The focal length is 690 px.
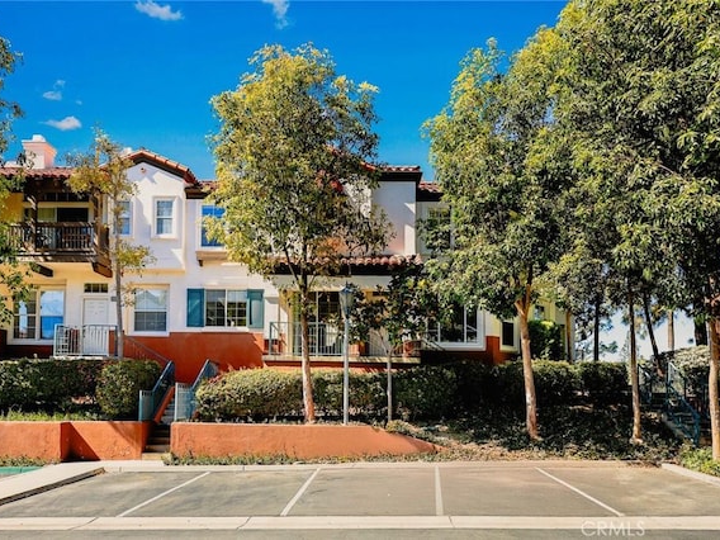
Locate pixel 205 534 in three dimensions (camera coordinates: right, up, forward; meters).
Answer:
(-2.25, -3.86, 10.10)

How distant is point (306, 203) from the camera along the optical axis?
1841cm

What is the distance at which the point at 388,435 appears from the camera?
1763cm

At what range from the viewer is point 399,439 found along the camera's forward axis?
17662mm

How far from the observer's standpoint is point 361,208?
74.1 feet

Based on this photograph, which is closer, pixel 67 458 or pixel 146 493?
pixel 146 493

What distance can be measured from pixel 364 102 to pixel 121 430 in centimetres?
1100

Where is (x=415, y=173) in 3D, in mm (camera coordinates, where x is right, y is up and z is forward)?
(1870, 3285, 23356)

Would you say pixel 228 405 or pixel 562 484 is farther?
pixel 228 405

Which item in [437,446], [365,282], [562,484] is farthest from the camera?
[365,282]

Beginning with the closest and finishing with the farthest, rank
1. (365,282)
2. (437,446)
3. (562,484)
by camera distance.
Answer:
1. (562,484)
2. (437,446)
3. (365,282)

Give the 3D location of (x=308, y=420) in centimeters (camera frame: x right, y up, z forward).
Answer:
(-139, -407, 1874)

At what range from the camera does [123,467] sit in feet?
56.1

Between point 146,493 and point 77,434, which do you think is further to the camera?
point 77,434

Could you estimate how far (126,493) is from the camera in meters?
13.7

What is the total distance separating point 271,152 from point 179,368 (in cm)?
971

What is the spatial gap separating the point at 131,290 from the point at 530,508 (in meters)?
15.7

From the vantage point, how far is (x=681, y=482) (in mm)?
13796

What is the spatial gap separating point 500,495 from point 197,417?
9.64m

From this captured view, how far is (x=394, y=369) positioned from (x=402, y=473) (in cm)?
682

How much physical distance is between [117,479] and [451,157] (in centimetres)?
1123

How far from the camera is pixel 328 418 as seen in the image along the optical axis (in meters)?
20.2

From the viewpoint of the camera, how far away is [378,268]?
73.3 feet
